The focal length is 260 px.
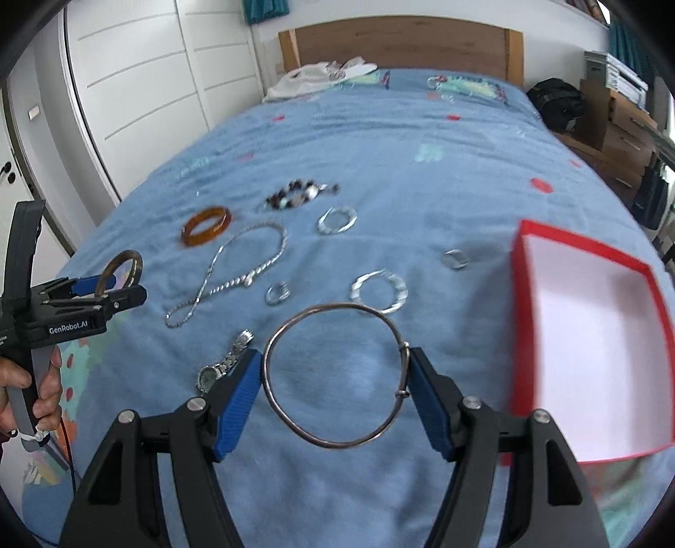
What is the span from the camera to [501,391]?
5.19 inches

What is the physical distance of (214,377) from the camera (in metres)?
0.176

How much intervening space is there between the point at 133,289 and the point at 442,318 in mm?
251

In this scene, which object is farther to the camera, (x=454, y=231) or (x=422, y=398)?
(x=454, y=231)

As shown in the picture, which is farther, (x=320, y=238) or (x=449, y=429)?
(x=320, y=238)

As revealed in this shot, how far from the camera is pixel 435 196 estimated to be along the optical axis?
0.281 meters

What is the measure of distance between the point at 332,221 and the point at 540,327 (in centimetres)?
22.4

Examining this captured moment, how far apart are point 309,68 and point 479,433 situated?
1594 millimetres

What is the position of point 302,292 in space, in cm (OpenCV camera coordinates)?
(-2.6, 0.7, 21.1)

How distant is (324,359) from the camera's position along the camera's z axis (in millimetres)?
171

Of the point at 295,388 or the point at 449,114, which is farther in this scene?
the point at 449,114

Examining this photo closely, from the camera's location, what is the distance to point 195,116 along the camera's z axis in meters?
1.082

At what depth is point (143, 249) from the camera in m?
0.308

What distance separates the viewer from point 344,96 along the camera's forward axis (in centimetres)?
84.4

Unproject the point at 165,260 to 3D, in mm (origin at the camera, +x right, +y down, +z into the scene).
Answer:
(-215, -30, 280)

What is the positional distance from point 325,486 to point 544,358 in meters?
0.175

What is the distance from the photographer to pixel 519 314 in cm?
16.1
